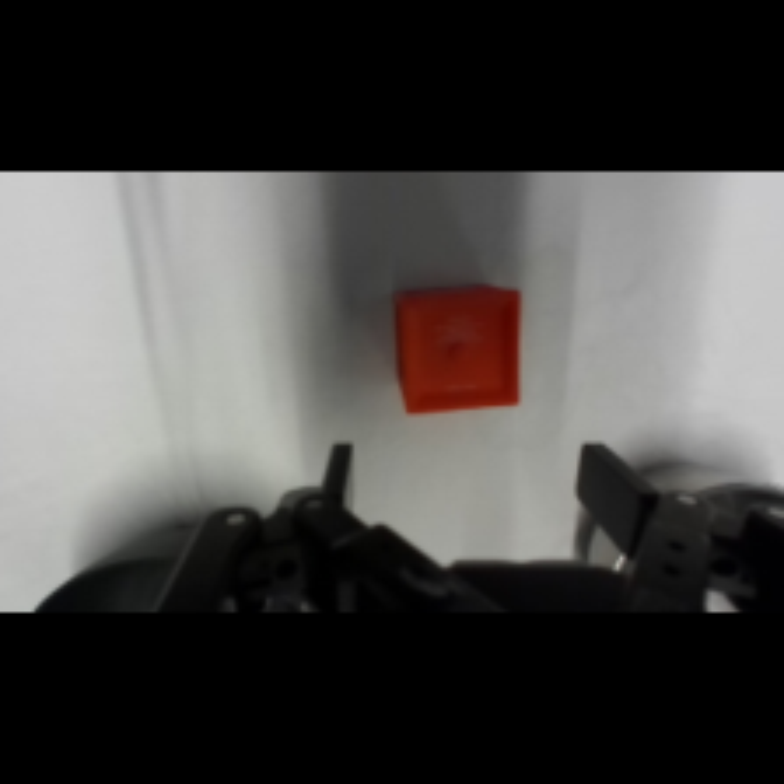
Edge to edge, how wide is the red cube? 2.2 in
What's the z-distance of the red cube from the camera? 7.8 in
